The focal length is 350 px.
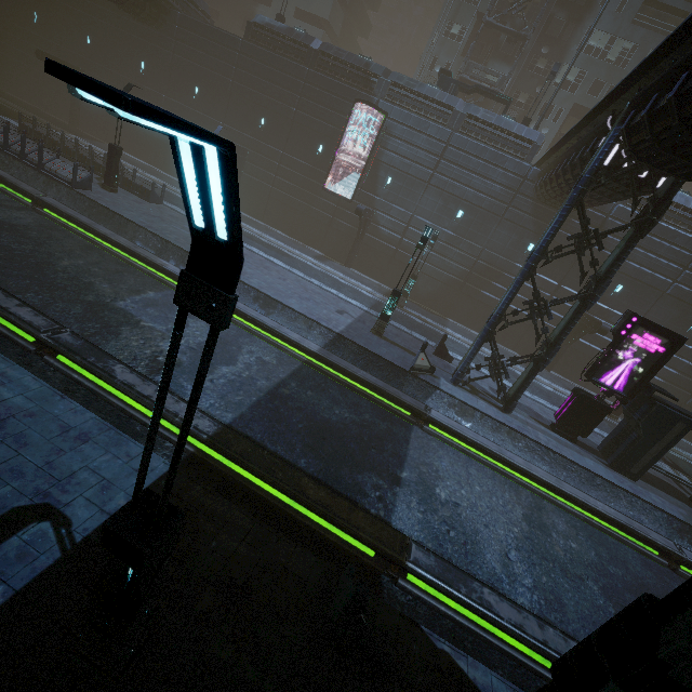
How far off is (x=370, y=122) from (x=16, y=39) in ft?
116

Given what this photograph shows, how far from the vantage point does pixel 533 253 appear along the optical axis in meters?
13.7

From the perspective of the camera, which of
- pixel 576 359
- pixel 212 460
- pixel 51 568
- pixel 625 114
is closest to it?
pixel 51 568

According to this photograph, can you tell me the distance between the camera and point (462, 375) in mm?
15734

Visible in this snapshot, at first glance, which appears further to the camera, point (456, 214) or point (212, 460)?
point (456, 214)

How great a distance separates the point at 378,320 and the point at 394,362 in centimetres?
279

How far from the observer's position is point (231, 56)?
2744cm

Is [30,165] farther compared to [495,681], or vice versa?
[30,165]

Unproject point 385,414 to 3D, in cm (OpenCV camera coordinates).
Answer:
(153, 266, 1343)

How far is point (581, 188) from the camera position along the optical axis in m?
12.5

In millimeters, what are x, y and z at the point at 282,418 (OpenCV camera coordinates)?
(-1957, 2258, 10703)

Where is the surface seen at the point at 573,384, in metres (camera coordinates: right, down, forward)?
(17.37, 2.93, 26.41)

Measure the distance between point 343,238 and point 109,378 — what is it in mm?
23756

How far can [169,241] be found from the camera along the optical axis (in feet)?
55.4

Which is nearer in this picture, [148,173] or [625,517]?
[625,517]

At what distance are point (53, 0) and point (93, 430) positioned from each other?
45100mm

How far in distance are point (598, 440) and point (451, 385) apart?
346 inches

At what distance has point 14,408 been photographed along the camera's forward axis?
621 cm

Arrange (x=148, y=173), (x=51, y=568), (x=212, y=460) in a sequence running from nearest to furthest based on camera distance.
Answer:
(x=51, y=568) < (x=212, y=460) < (x=148, y=173)

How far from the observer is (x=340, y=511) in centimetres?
765

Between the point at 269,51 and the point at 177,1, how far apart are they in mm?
8947

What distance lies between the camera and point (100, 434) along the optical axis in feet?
21.2

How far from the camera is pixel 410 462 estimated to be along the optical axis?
11.5 m
